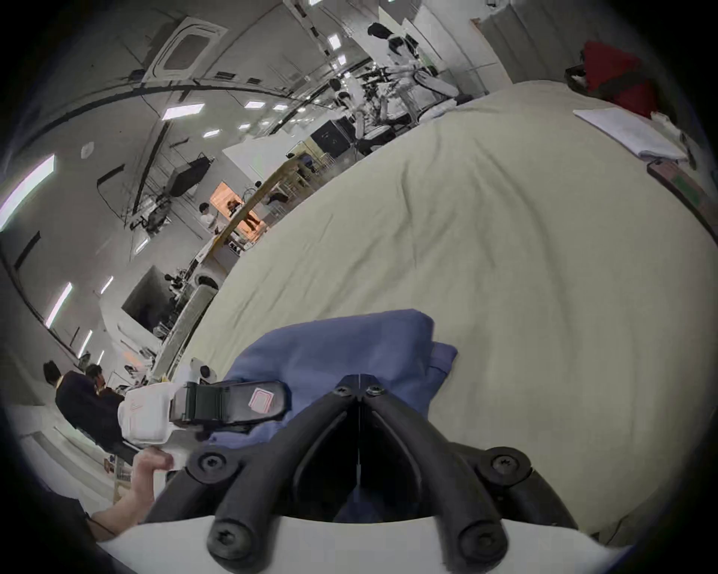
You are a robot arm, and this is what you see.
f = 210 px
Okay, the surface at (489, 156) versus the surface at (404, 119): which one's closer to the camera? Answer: surface at (489, 156)
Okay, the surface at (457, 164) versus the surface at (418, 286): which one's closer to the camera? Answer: surface at (418, 286)
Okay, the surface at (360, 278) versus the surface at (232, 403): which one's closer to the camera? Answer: surface at (232, 403)
